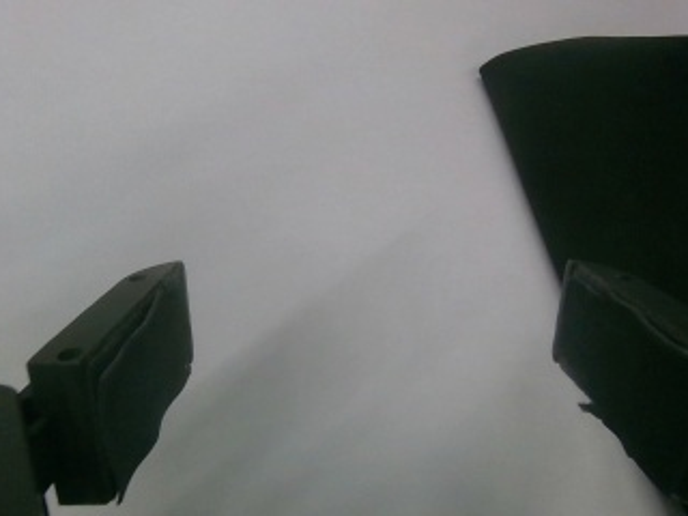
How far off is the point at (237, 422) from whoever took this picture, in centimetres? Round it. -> I'd estimate 13cm.
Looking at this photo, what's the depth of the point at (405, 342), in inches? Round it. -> The camera is 6in from the point at (405, 342).
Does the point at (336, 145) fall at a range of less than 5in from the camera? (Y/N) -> N
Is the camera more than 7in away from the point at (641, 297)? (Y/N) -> N
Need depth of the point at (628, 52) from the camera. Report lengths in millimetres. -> Approximately 223mm.
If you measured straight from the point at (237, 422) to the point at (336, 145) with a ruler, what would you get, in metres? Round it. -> Looks like 0.11m.
